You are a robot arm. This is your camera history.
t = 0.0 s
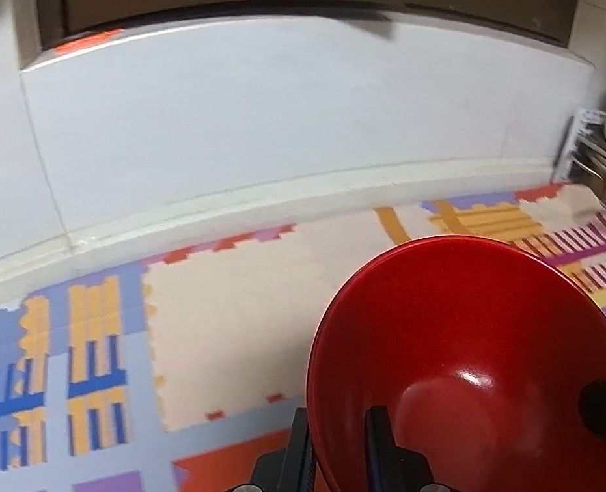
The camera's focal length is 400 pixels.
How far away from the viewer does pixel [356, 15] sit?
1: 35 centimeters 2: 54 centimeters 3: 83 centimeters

1

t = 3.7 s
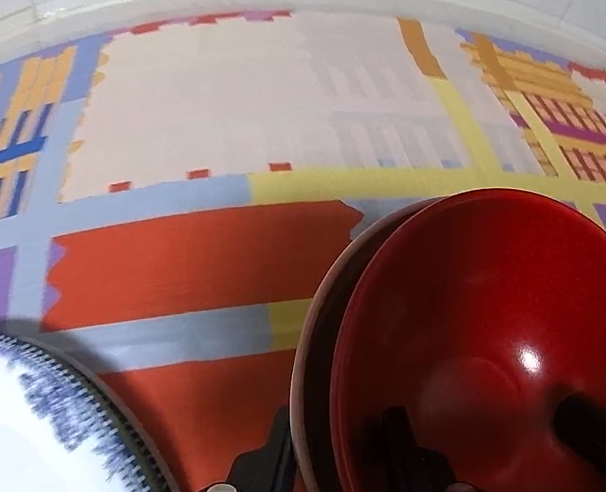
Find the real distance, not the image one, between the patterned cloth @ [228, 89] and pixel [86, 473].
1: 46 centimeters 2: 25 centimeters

2

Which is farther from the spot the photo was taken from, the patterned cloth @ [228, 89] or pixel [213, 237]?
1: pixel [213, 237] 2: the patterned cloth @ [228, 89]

2

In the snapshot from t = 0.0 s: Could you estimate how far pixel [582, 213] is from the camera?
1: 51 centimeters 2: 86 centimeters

1

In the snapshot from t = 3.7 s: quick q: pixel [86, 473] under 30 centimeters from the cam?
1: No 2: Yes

2

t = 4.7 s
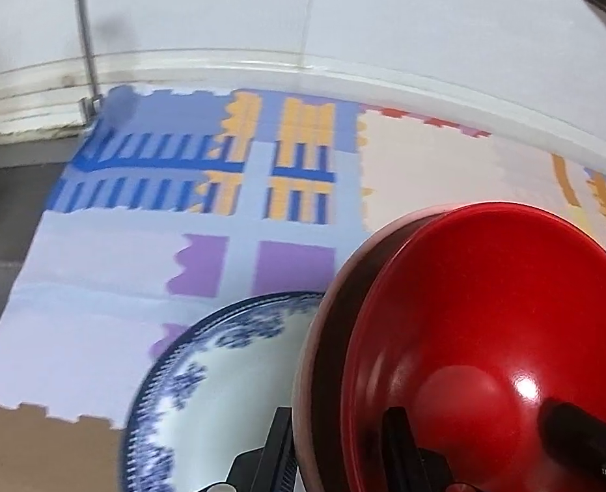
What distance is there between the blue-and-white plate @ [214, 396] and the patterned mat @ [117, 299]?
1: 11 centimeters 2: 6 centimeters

1

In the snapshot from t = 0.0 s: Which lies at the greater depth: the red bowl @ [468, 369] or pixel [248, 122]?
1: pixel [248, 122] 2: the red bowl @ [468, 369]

1

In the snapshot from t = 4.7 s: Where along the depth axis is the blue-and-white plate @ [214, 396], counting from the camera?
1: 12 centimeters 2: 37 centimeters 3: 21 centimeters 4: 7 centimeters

3

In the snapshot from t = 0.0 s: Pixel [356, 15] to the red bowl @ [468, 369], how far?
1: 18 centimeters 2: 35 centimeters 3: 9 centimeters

2

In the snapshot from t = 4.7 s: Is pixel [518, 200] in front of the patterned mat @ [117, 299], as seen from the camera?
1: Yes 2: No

2

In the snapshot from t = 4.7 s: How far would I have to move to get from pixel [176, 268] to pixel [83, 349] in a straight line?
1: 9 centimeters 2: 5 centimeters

1

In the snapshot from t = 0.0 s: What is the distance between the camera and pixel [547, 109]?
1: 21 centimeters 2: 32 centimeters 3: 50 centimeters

3

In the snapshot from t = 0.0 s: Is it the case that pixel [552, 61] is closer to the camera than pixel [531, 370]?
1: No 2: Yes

1

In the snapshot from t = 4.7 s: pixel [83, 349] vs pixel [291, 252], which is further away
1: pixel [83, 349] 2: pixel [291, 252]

2

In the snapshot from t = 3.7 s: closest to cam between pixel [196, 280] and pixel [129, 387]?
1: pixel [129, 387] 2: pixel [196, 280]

1

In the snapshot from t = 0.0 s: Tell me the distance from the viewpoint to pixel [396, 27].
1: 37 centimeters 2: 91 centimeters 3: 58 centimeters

1

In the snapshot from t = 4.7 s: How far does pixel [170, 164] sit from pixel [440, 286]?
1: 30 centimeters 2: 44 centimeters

1

